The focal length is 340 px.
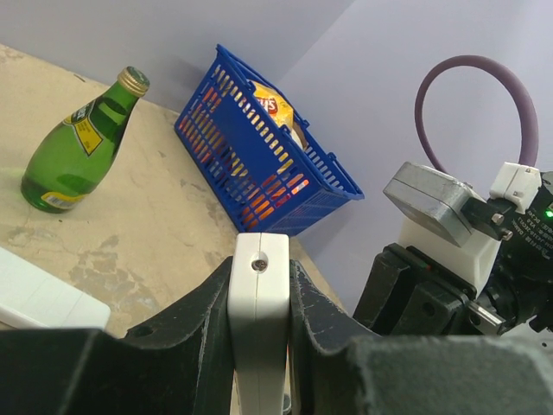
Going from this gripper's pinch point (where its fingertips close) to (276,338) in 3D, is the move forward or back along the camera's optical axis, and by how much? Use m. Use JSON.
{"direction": "back", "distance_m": 0.034}

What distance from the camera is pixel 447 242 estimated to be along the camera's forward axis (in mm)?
195

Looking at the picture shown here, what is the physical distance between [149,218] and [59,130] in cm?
19.1

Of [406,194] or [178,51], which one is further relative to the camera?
[178,51]

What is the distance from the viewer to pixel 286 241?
12.3cm

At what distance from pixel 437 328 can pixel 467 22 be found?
0.82 metres

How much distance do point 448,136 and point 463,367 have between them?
2.731ft

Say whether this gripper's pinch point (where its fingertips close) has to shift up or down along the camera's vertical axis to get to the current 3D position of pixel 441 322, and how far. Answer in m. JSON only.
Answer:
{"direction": "down", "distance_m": 0.035}

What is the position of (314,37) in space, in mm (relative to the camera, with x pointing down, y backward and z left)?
(-473, -918, -88)

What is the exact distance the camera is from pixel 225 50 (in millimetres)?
679

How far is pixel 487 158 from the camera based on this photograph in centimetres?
71.8

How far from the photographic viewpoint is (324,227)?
0.89 m

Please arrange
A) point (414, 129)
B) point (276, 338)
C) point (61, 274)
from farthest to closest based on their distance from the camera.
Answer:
point (414, 129) → point (61, 274) → point (276, 338)

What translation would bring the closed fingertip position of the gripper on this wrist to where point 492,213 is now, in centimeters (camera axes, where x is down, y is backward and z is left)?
(-2.3, -1.3, -11.0)

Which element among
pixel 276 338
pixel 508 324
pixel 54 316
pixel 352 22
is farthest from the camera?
pixel 352 22

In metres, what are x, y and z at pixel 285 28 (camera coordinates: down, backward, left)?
(-0.449, -0.826, -0.009)

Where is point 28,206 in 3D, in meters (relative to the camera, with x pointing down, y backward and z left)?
(-0.004, -0.363, 0.276)

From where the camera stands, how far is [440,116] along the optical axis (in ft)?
2.52

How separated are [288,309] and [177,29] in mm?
708

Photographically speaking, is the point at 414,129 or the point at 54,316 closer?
the point at 54,316

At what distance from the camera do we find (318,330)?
74 millimetres

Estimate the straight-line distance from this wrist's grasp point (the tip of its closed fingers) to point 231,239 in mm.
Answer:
499

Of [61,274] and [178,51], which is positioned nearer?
[61,274]

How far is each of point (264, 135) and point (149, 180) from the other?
220 millimetres

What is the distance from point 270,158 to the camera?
0.63 m

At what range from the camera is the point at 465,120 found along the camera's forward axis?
74.3cm

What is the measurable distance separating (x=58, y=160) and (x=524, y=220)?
40.6 centimetres
